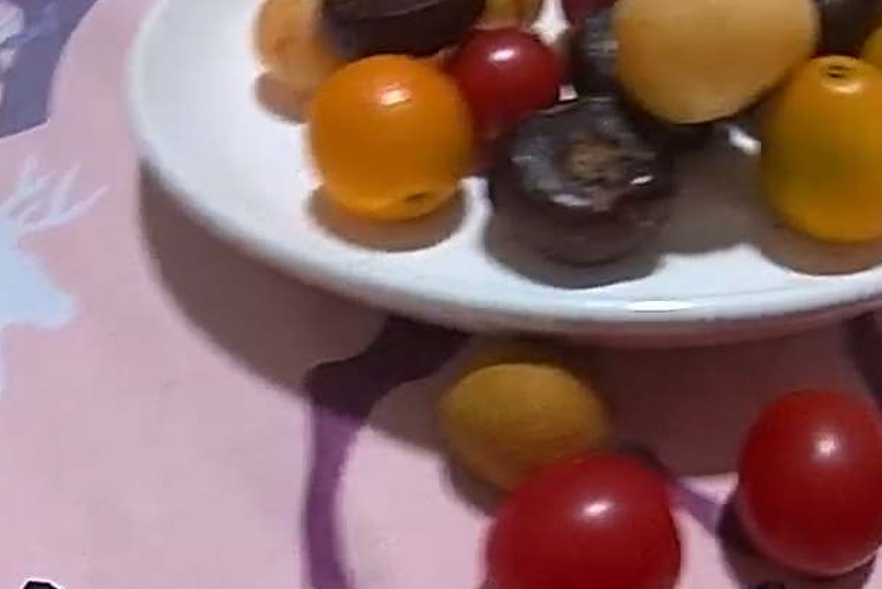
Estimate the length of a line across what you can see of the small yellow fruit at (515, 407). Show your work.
Actual size ≈ 2.7 cm
Endpoints: (443, 441), (583, 376)
Apparent size = sqrt((583 - 443)^2 + (441 - 376)^2) = 154 px
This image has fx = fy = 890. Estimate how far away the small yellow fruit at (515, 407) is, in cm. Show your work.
Depth = focal length * actual size / apparent size = 890 * 2.7 / 154 = 15.6 cm
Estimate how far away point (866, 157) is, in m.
0.151
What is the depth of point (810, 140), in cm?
15.6
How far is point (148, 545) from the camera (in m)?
0.162
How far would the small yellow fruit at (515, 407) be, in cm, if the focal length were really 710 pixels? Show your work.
Depth = focal length * actual size / apparent size = 710 * 2.7 / 154 = 12.4 cm
